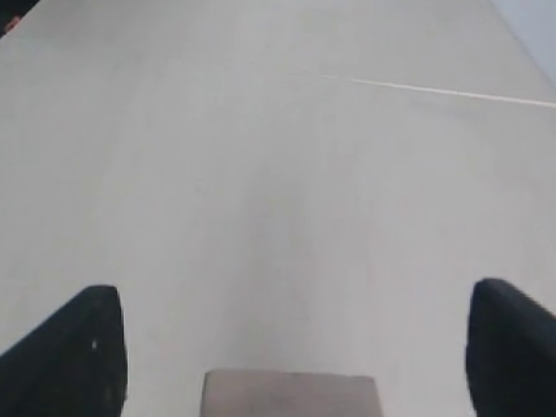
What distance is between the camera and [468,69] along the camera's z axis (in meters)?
0.866

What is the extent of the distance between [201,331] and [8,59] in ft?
1.479

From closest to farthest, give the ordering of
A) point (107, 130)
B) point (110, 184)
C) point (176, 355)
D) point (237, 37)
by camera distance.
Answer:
point (176, 355) → point (110, 184) → point (107, 130) → point (237, 37)

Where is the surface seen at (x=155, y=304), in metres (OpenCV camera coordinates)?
(-0.088, 0.068, 0.473)

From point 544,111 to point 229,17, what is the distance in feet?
1.467

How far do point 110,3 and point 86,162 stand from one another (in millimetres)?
395

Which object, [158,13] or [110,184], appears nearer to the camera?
[110,184]

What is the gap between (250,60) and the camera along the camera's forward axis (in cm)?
80.7

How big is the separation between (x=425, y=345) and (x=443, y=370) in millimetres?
22

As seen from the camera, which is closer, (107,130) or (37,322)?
(37,322)

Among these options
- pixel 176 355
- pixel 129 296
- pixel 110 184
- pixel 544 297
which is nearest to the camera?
pixel 176 355

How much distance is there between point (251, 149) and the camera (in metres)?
0.647

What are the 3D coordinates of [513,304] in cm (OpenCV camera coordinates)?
(3.8, 1.5, 10.6)

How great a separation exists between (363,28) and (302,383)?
33.46 inches

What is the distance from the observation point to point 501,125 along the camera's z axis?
0.750 m

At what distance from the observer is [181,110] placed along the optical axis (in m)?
0.689

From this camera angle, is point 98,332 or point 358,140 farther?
point 358,140

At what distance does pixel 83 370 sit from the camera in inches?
4.00

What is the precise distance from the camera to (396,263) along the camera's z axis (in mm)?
539

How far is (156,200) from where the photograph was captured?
0.566 m

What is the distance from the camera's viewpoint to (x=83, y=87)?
701mm

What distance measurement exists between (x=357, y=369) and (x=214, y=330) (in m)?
0.103

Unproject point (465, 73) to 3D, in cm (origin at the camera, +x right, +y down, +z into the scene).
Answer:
(25.3, -18.2, 85.3)
